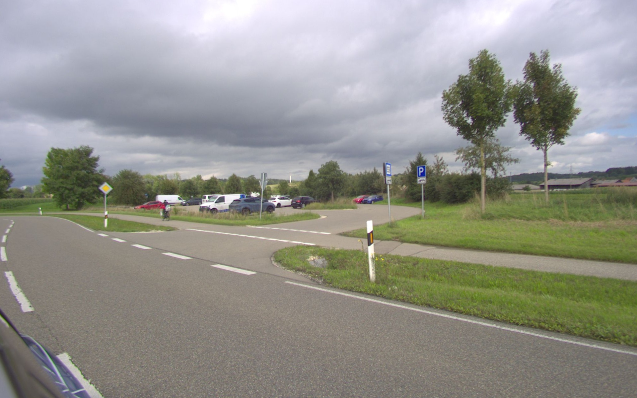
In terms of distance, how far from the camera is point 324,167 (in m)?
44.1

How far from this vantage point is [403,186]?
45971 mm

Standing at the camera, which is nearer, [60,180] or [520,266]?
[520,266]

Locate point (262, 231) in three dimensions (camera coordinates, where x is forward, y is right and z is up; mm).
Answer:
(17003, -2603, -1675)

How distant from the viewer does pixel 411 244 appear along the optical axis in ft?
38.3

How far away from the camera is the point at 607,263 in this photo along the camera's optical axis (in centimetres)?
797

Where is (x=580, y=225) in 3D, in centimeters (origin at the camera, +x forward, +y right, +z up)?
(1179, 950, -94)

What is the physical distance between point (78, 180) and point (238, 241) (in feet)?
186

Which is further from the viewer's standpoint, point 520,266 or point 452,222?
point 452,222

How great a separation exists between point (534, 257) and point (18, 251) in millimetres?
15884

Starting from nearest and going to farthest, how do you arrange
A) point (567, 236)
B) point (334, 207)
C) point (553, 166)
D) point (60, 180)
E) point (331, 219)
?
1. point (567, 236)
2. point (553, 166)
3. point (331, 219)
4. point (334, 207)
5. point (60, 180)

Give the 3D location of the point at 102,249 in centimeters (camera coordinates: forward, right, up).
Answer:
(1145, -732, -174)

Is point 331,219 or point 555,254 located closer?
point 555,254

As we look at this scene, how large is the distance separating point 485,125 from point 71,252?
52.4 feet

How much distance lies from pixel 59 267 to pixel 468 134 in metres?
15.0

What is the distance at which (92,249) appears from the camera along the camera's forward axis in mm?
11456

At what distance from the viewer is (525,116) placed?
56.4 feet

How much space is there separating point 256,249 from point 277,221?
1154 centimetres

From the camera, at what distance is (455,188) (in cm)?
2832

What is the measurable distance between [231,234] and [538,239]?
12.2m

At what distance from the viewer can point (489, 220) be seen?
13838 millimetres

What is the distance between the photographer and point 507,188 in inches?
893

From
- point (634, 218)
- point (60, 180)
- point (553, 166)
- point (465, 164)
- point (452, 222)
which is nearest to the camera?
point (634, 218)
